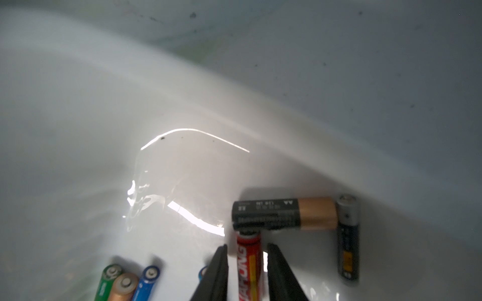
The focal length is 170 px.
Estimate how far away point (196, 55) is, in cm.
8.7
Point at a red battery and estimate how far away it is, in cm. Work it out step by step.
Location: (249, 263)
Edge pixels: (237, 267), (261, 266)
Span in pixels = √((261 - 237)² + (267 - 266)²) = 24 px
Physical span ≈ 1.2 cm
Depth = focal length × physical span / span in pixels = 170 × 1.2 / 24 = 8.5 cm
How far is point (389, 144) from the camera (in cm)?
8.0
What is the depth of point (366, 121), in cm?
8.0
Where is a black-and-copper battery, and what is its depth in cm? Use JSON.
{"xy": [284, 214], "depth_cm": 8.2}
